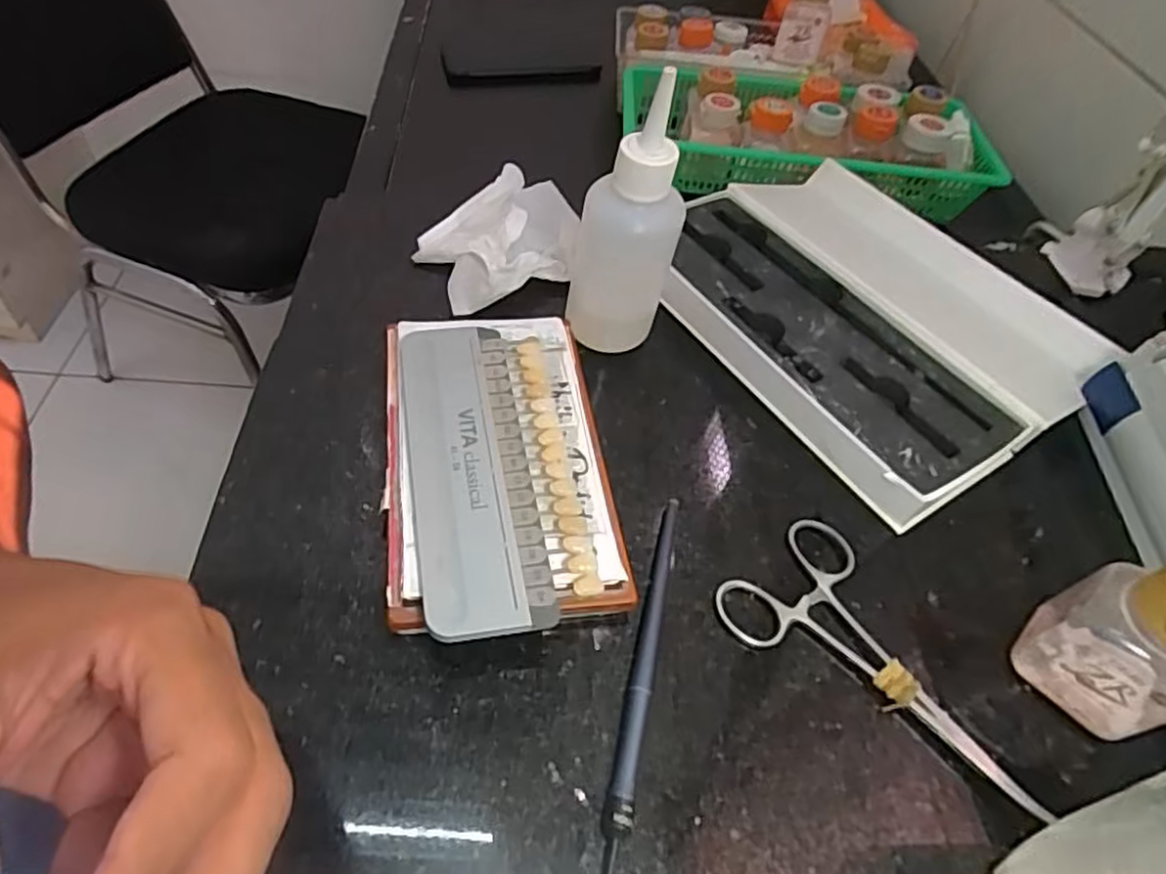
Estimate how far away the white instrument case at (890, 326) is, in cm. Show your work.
Edges: (732, 185), (1014, 456)
Actual size ≈ 22.2 cm
Size in the image = √((1014 - 732)² + (456 - 185)²) = 391 px
Focal length ≈ 690 px
Distance from the camera = focal length × actual size / size in the image = 690 × 22.2 / 391 = 39.2 cm
